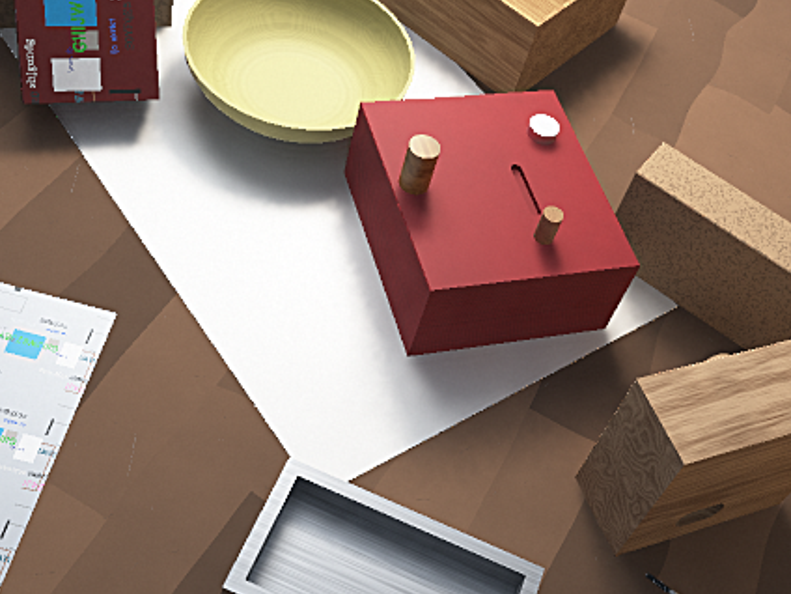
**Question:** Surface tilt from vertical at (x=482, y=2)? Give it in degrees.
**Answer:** approx. 1 deg

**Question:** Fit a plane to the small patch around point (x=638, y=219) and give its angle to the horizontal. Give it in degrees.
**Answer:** approx. 90 deg

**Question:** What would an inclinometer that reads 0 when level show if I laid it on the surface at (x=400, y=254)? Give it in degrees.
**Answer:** approx. 90 deg

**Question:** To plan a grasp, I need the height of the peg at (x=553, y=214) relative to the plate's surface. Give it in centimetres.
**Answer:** approx. 2 cm

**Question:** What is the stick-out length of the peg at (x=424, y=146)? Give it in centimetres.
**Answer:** approx. 3 cm

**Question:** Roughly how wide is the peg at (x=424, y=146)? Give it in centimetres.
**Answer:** approx. 2 cm

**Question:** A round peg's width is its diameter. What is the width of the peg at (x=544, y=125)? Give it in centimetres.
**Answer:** approx. 2 cm

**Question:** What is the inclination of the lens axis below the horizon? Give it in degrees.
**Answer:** approx. 51 deg

